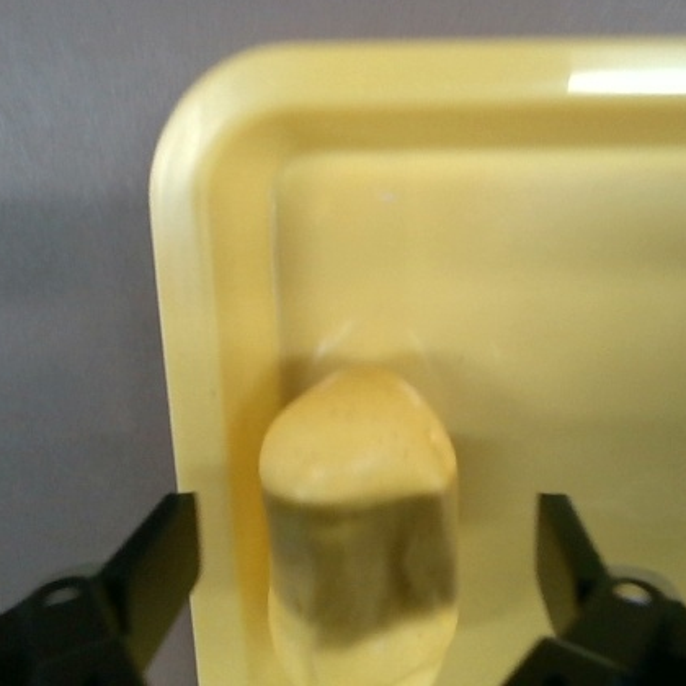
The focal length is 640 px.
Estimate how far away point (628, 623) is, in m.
0.10
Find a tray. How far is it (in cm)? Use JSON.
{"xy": [616, 312], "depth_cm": 18.9}
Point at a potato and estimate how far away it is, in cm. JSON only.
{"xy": [358, 508], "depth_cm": 15.4}
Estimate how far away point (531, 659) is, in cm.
8.5
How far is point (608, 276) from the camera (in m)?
0.19
